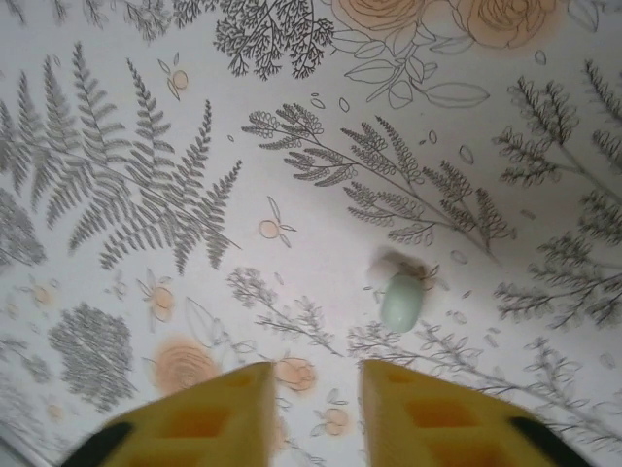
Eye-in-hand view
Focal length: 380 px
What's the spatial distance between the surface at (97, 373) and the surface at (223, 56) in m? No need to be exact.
Approximately 0.18 metres.
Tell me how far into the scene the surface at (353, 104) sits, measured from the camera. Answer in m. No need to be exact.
Approximately 0.14 metres.
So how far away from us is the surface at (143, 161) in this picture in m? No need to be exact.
Approximately 0.17 metres.
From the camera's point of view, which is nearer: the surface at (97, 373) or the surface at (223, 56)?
The surface at (223, 56).
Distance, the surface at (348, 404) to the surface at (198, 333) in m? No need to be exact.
Approximately 0.08 metres.
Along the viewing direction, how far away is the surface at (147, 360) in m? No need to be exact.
Approximately 0.19 metres.
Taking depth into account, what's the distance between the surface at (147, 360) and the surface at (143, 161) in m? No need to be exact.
Approximately 0.10 metres.
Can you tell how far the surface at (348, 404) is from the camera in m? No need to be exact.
Approximately 0.16 metres.
